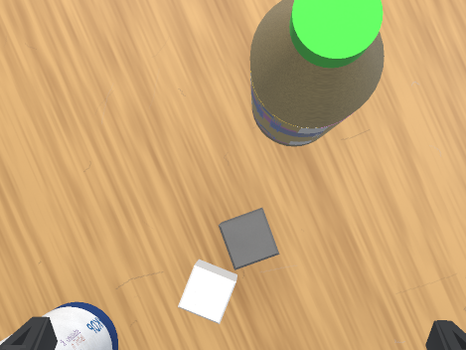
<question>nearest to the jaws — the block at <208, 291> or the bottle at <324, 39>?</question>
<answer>the bottle</answer>
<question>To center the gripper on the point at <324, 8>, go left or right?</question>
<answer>right</answer>
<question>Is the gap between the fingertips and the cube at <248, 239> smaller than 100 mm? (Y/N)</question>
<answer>N</answer>
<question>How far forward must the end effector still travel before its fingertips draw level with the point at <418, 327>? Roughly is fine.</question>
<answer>~137 mm</answer>
